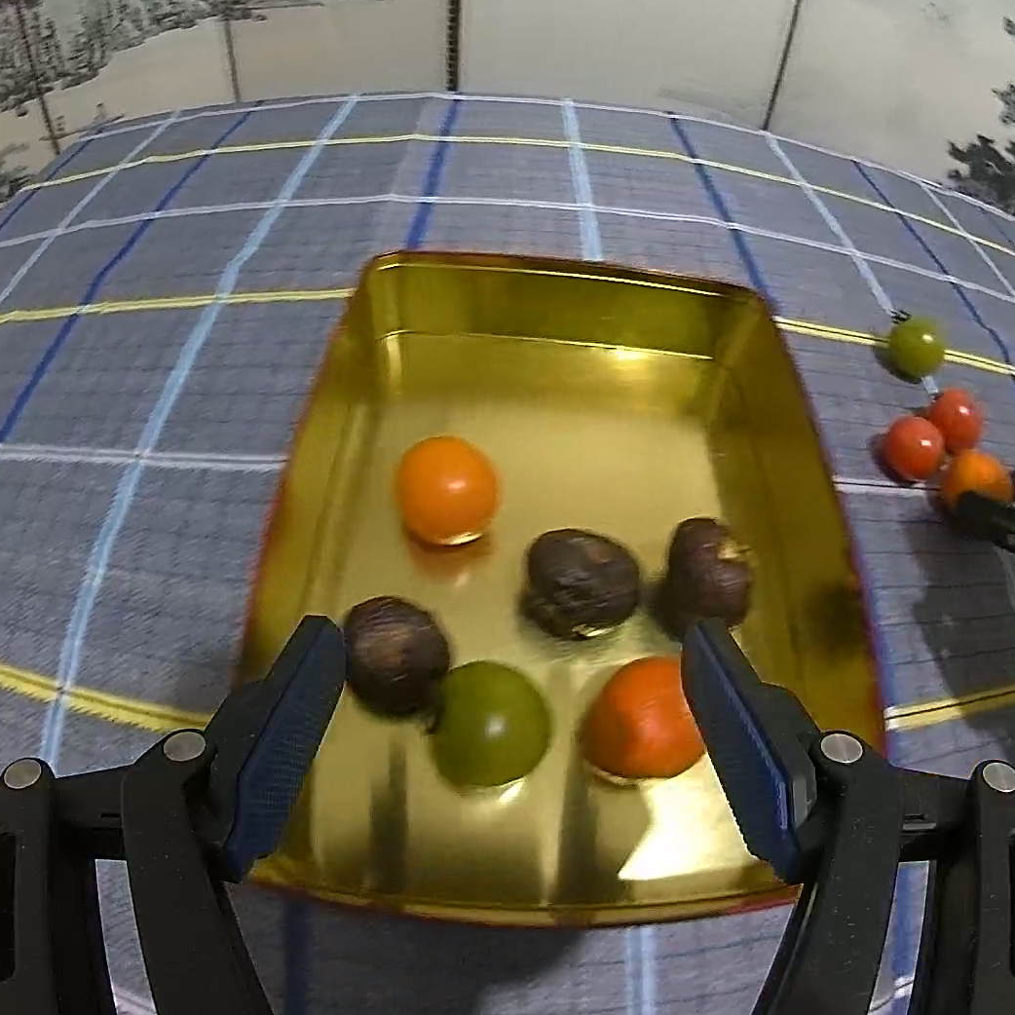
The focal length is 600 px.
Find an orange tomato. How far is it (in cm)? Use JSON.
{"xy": [447, 488], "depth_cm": 19.5}
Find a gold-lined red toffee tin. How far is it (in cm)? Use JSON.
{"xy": [586, 316], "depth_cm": 26.5}
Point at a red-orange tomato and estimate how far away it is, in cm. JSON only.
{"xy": [642, 717], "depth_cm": 15.3}
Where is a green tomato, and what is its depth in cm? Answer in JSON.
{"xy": [491, 722], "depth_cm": 14.8}
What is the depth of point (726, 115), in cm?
77.8
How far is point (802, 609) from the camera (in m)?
0.194
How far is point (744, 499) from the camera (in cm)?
23.4
